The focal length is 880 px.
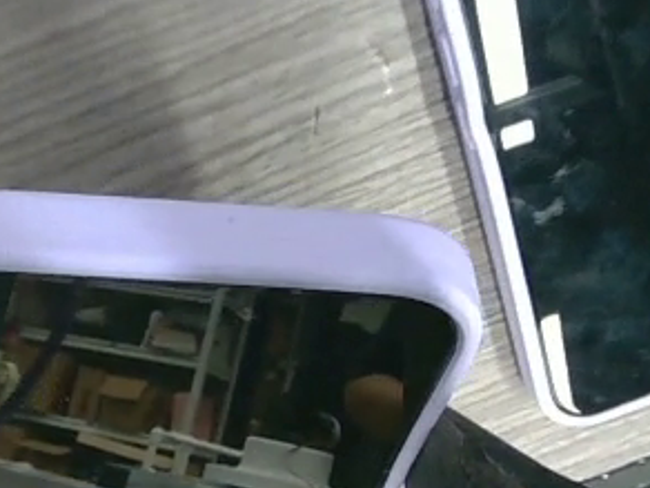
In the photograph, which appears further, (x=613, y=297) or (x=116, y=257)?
(x=613, y=297)

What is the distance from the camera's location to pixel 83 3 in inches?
6.23

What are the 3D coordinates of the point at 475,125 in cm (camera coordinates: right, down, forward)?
(2.9, -2.3, 17.8)

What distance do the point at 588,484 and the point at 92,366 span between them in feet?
0.568

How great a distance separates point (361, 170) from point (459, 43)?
1.29 inches

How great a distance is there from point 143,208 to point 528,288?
11.6cm

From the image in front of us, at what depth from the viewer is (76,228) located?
3.99 inches

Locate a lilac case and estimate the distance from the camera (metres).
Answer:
[192,404], 0.126 metres

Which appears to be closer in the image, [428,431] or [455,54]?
[428,431]

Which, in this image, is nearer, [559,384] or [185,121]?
[185,121]

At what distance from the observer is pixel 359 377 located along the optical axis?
12.1 centimetres

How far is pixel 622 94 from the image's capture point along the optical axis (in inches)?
7.22

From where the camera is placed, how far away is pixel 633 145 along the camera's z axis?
0.189 m

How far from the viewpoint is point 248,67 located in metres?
0.172

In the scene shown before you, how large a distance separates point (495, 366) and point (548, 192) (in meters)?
0.051

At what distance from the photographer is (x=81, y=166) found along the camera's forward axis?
0.171 metres

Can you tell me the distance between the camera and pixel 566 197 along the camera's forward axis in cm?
19.1

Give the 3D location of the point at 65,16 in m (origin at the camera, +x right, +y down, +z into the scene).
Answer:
(-0.048, -0.042, 0.158)
